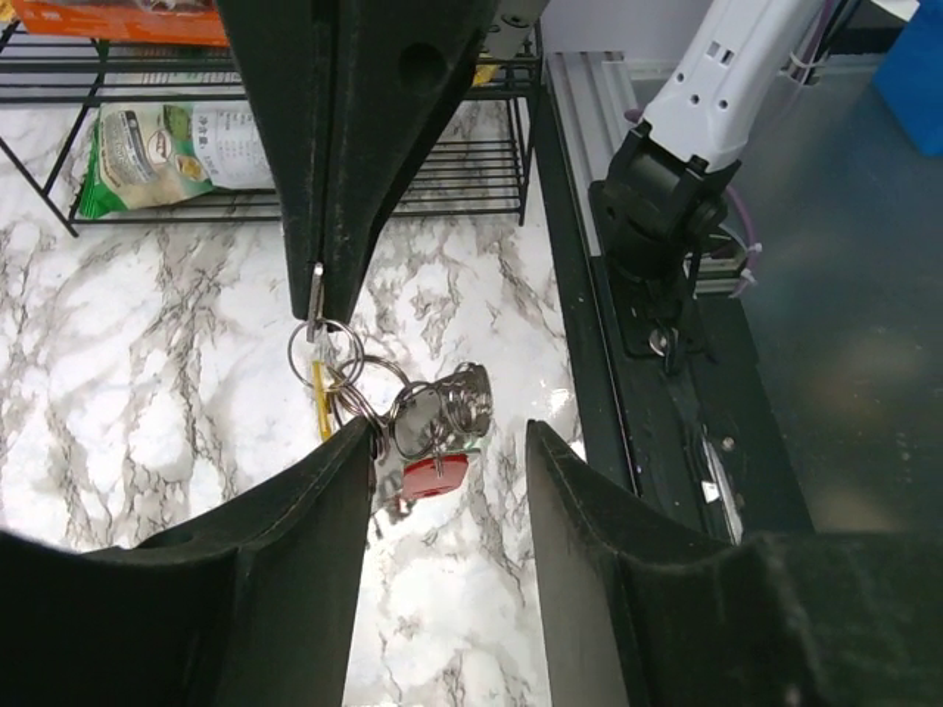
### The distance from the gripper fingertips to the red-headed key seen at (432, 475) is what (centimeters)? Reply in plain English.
Measured at the fingertips, my distance to the red-headed key seen at (432, 475) is 3.0 cm.

